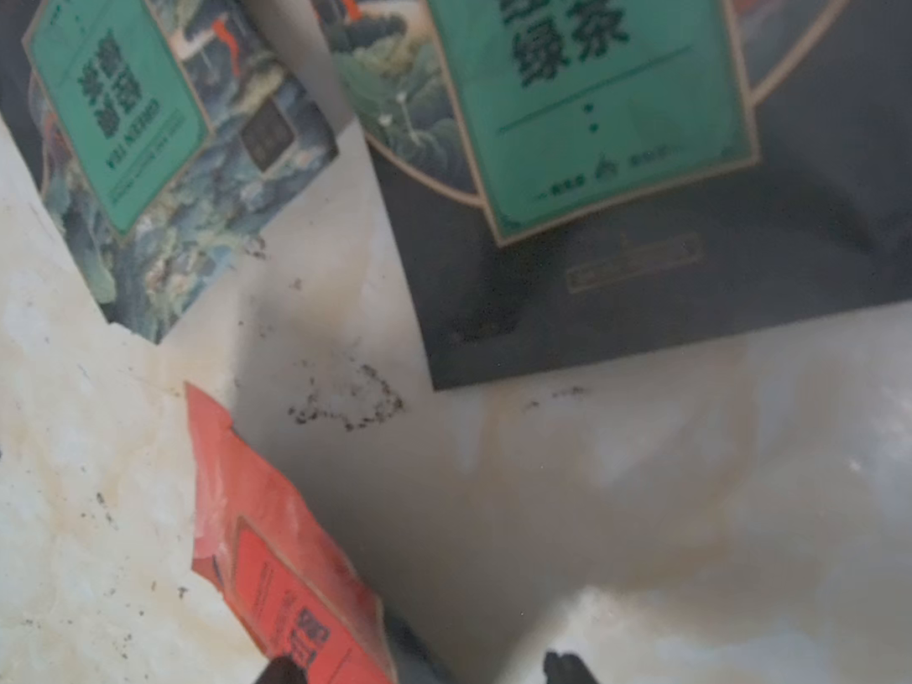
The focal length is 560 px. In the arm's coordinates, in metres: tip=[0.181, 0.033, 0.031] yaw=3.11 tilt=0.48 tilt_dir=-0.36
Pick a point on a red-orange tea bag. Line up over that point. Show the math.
Red-orange tea bag: pixel (297, 576)
Spot straight below the gripper: (477, 588)
Offset right in the image: about -0.026 m
Offset up in the image: about 0.009 m
Image right, in the arm's axes = (cos(yaw), sin(yaw)) = (cos(3.11), sin(3.11)) = (-1.000, 0.032)
Image up, in the arm's axes = (-sin(yaw), cos(yaw)) = (-0.032, -1.000)
Move = offset right * image right + offset up * image up = -0.026 * (-1.000, 0.032) + 0.009 * (-0.032, -1.000) = (0.026, -0.010) m
Target = tip + move = (0.181, 0.033) + (0.026, -0.010) = (0.207, 0.023) m
Distance to move = sqrt(0.026^2 + (-0.010)^2) = 0.028 m
Lined up before the move (within 0.02 m)? 0.028 >= 0.02, so no
